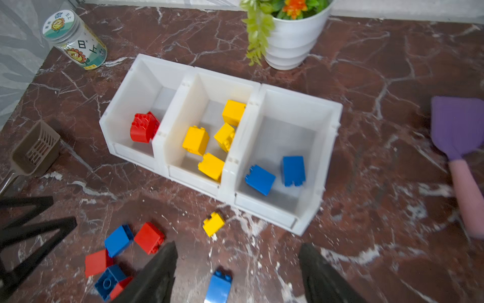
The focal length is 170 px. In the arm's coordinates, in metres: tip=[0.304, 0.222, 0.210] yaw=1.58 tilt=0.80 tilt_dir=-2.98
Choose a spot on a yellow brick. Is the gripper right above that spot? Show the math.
Yellow brick: pixel (195, 142)
Going straight down, the gripper lands at: (253, 224)
Error right in the picture: about -0.095 m
Error up in the picture: about 0.129 m
Picture right, in the arm's axes = (cos(yaw), sin(yaw)) = (cos(1.58), sin(1.58)) = (-0.009, 1.000)
Picture up, in the arm's axes = (-sin(yaw), cos(yaw)) = (-1.000, -0.009)
Move = error right * picture right + error up * picture up = -0.095 * (-0.009, 1.000) + 0.129 * (-1.000, -0.009) = (-0.128, -0.096) m
New position = tip + move = (0.304, 0.222) + (-0.128, -0.096) = (0.176, 0.126) m
Distance to move = sqrt((-0.128)^2 + (-0.096)^2) = 0.160 m
Lined up (within 0.02 m)? 0.160 >= 0.02, so no
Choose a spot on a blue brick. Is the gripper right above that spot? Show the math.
Blue brick: pixel (293, 174)
Going straight down, the gripper lands at: (253, 224)
Error right in the picture: about 0.068 m
Error up in the picture: about 0.071 m
Picture right, in the arm's axes = (cos(yaw), sin(yaw)) = (cos(1.58), sin(1.58)) = (-0.009, 1.000)
Picture up, in the arm's axes = (-sin(yaw), cos(yaw)) = (-1.000, -0.009)
Move = error right * picture right + error up * picture up = 0.068 * (-0.009, 1.000) + 0.071 * (-1.000, -0.009) = (-0.072, 0.067) m
New position = tip + move = (0.304, 0.222) + (-0.072, 0.067) = (0.232, 0.289) m
Distance to move = sqrt((-0.072)^2 + 0.067^2) = 0.098 m
Lined up (within 0.02 m)? 0.098 >= 0.02, so no
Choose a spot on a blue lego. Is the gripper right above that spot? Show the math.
Blue lego: pixel (259, 178)
Going straight down, the gripper lands at: (253, 224)
Error right in the picture: about 0.015 m
Error up in the picture: about 0.066 m
Picture right, in the arm's axes = (cos(yaw), sin(yaw)) = (cos(1.58), sin(1.58)) = (-0.009, 1.000)
Picture up, in the arm's axes = (-sin(yaw), cos(yaw)) = (-1.000, -0.009)
Move = error right * picture right + error up * picture up = 0.015 * (-0.009, 1.000) + 0.066 * (-1.000, -0.009) = (-0.066, 0.014) m
New position = tip + move = (0.304, 0.222) + (-0.066, 0.014) = (0.238, 0.236) m
Distance to move = sqrt((-0.066)^2 + 0.014^2) = 0.067 m
Lined up (within 0.02 m)? 0.067 >= 0.02, so no
